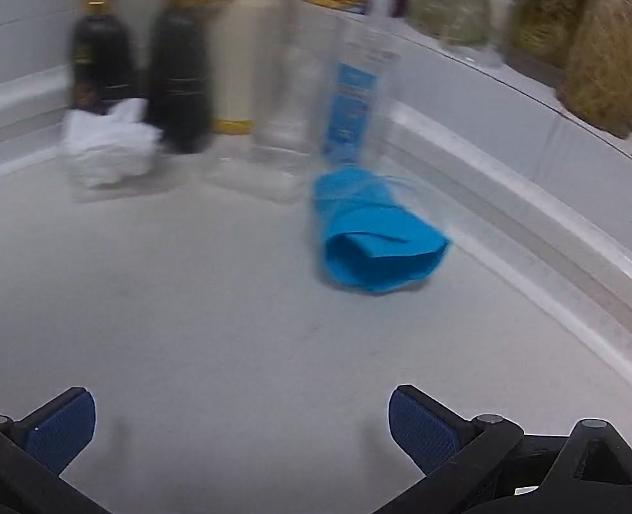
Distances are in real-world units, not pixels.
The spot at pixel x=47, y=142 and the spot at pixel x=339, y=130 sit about 26.3 centimeters from each other.
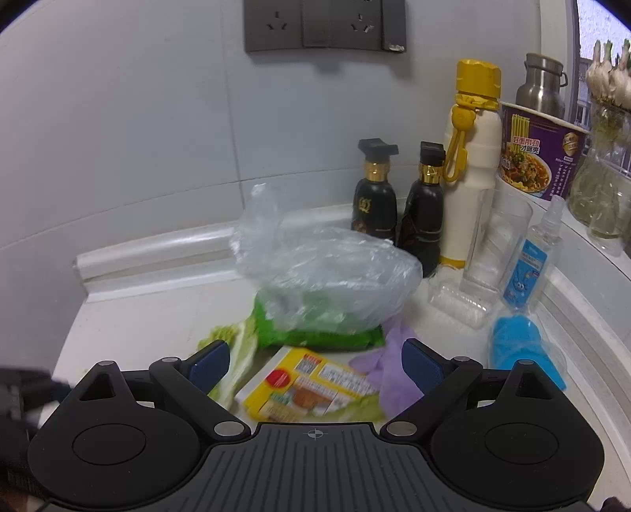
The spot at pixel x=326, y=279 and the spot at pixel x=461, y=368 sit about 13.8 centimeters from each other.
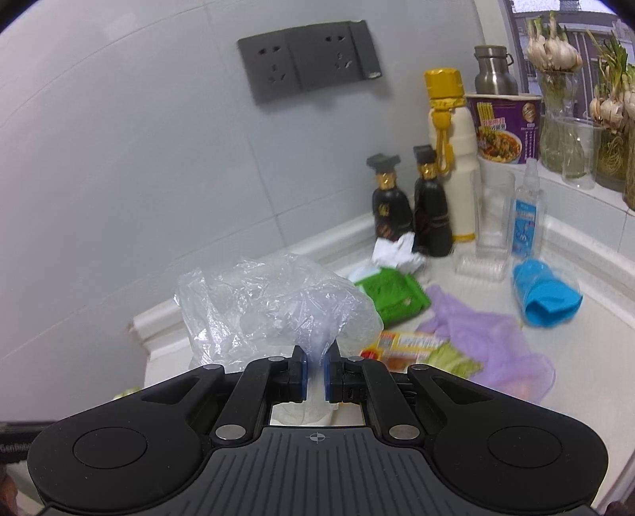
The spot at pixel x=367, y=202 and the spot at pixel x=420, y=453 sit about 39.3 centimeters from each other.
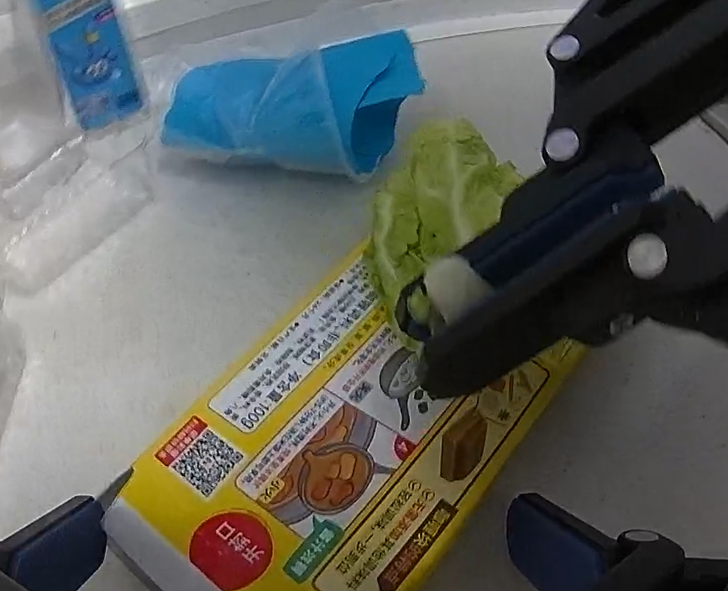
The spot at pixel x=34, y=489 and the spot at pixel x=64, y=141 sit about 16.3 centimeters from each other.
